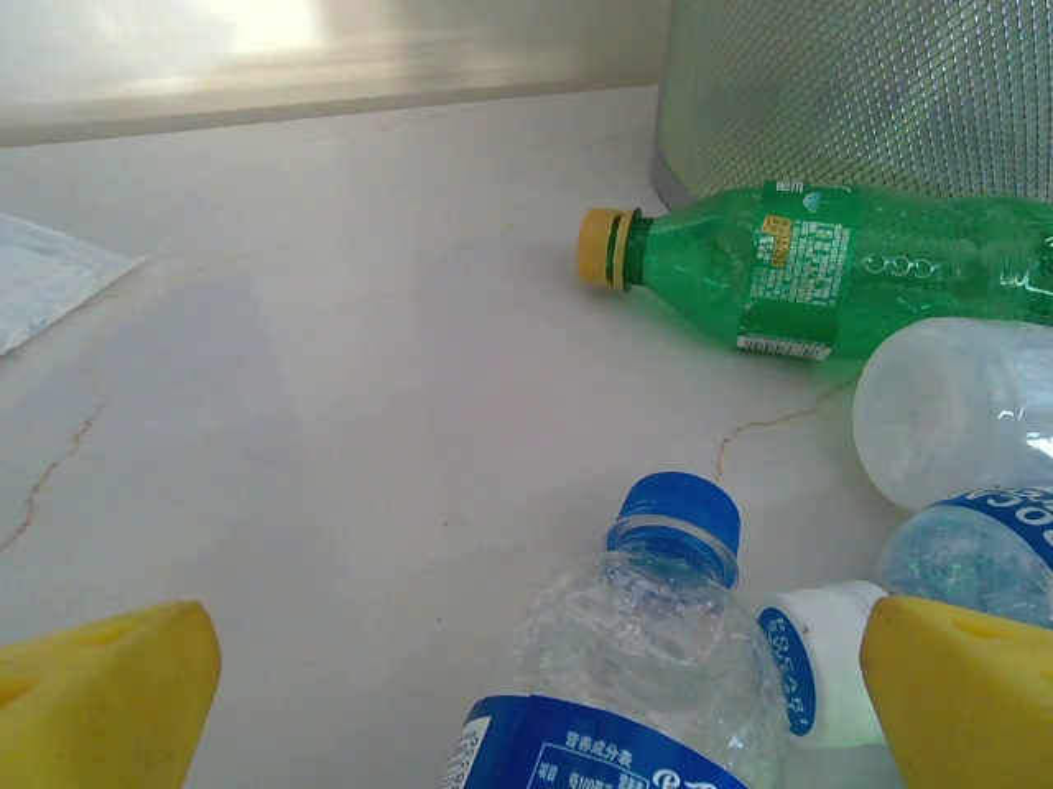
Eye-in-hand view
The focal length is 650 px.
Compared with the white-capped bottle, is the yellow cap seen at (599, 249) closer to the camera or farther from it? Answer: Farther.
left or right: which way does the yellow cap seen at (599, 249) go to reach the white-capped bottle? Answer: Right.
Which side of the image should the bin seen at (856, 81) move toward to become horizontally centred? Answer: Left.
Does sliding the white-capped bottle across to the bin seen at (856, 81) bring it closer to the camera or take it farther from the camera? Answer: Farther.
